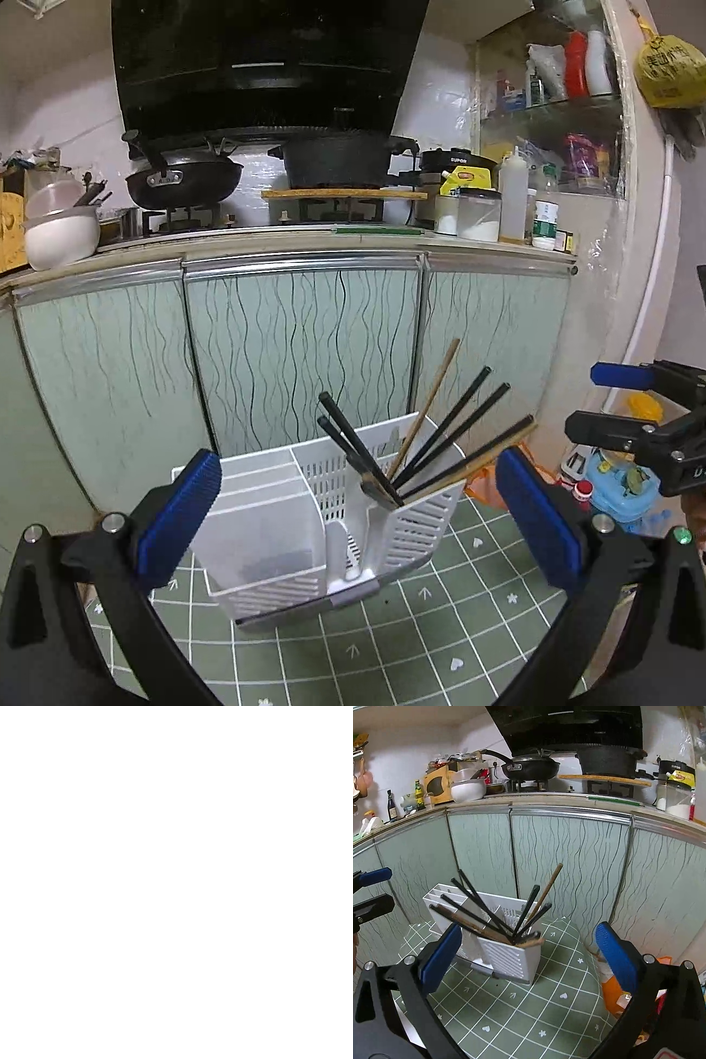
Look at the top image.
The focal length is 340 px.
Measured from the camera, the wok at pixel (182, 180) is 613 millimeters away.
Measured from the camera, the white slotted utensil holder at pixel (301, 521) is 225 millimeters away.
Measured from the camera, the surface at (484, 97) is 938 millimeters away.
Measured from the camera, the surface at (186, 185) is 630 millimeters away.
